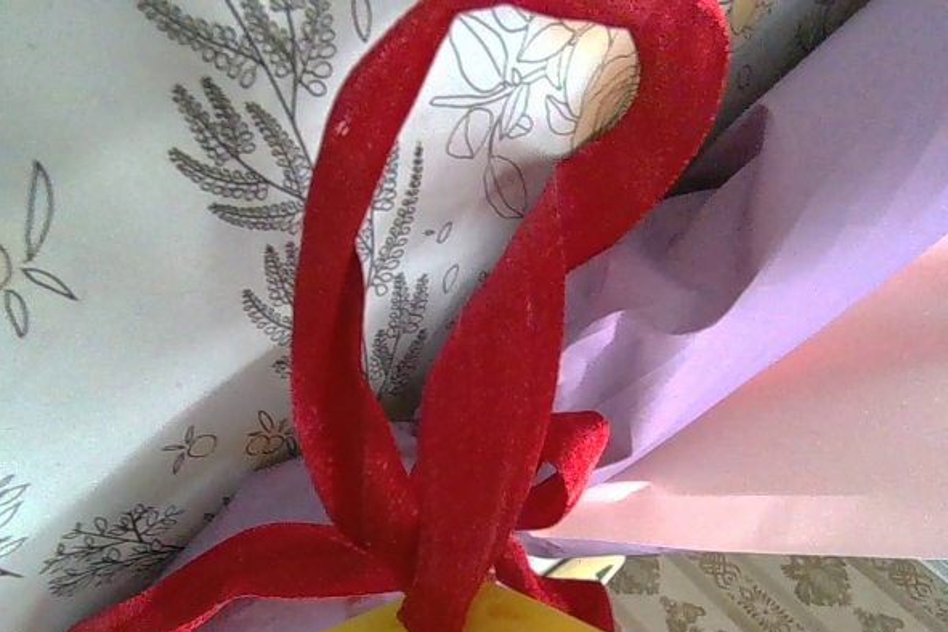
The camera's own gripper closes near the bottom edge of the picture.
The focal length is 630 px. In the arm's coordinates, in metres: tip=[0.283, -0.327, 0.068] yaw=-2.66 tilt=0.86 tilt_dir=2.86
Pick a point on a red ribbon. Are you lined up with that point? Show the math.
Red ribbon: at (422, 533)
Spot straight below the gripper: (268, 393)
Gap right in the image: about 0.000 m
Gap up in the image: about 0.022 m (measured in the arm's xy plane; from this camera angle, the point appears below the landing spot)
Image right, in the arm's axes = (cos(yaw), sin(yaw)) = (cos(-2.66), sin(-2.66)) = (-0.886, -0.463)
Image up, in the arm's axes = (-sin(yaw), cos(yaw)) = (0.463, -0.886)
Move = gap right * image right + gap up * image up = 0.000 * (-0.886, -0.463) + 0.022 * (0.463, -0.886) = (0.010, -0.019) m
Target = tip + move = (0.283, -0.327) + (0.010, -0.019) = (0.293, -0.346) m
Length of the move = sqrt(0.010^2 + (-0.019)^2) = 0.021 m
Lined up (within 0.02 m)? 0.021 >= 0.02, so no
